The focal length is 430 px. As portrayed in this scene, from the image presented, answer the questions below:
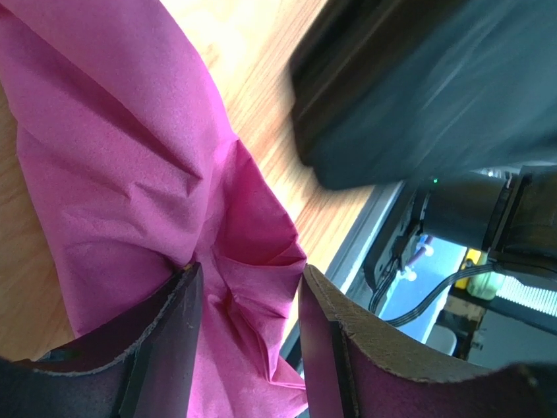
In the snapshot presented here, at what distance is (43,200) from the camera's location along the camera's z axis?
0.092 metres

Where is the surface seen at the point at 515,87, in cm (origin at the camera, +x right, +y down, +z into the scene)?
(2.2, -1.1, 4.1)

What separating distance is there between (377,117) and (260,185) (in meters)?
0.099

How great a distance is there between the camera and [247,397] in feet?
0.497

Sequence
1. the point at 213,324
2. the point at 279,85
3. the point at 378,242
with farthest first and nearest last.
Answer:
the point at 378,242 > the point at 279,85 > the point at 213,324

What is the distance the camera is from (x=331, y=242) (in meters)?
0.265

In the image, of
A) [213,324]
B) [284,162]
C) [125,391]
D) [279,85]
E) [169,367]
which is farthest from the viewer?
[284,162]

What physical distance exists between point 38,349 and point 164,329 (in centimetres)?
4.7

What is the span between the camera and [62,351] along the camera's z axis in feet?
0.233

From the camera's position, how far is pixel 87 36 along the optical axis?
0.083 metres

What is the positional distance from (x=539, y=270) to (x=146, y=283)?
0.295 m

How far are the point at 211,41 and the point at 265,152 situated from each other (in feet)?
0.179

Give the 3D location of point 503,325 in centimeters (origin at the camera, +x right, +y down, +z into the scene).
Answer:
(227.2, 118.1, 443.2)

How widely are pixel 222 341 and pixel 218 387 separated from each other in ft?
0.056

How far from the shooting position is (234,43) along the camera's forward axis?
0.138 metres

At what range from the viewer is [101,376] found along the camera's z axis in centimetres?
5.0

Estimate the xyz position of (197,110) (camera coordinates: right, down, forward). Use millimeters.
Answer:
(-20, -24, 105)

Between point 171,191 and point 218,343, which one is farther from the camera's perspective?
point 218,343

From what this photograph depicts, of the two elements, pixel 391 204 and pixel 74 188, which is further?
pixel 391 204

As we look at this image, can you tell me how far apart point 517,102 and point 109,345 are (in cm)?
7.2

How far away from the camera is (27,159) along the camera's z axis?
8.8cm

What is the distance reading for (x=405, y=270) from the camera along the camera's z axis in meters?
0.415

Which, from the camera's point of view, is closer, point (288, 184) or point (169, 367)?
point (169, 367)
